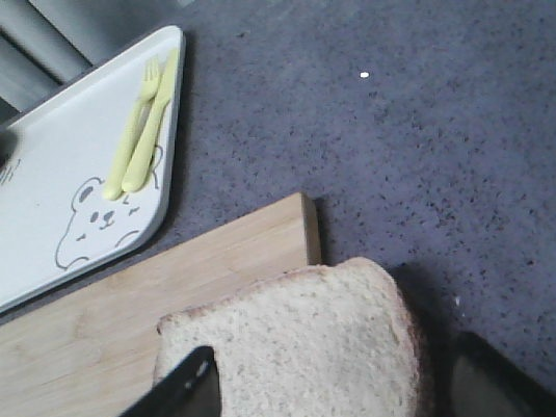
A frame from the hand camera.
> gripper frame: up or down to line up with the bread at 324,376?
down
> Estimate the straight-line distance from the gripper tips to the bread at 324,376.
0.099 m
